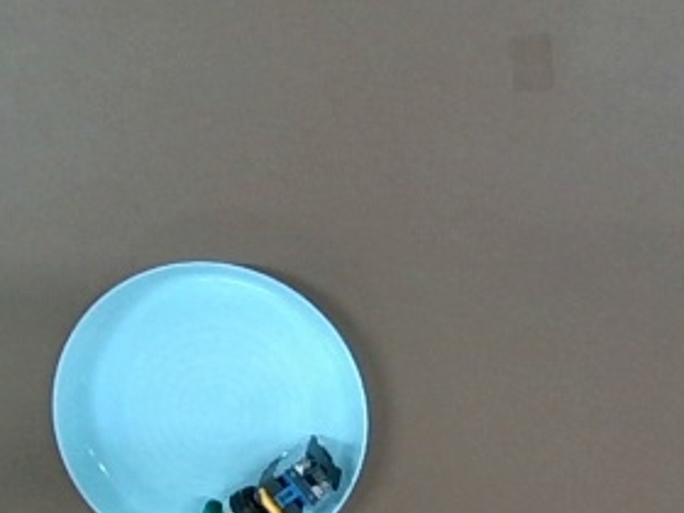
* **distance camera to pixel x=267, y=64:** 0.550 m.
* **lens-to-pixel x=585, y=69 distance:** 0.529 m.
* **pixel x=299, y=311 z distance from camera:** 0.553 m.
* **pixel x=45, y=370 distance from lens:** 0.584 m.
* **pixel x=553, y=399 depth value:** 0.548 m.
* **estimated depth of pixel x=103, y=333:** 0.569 m.
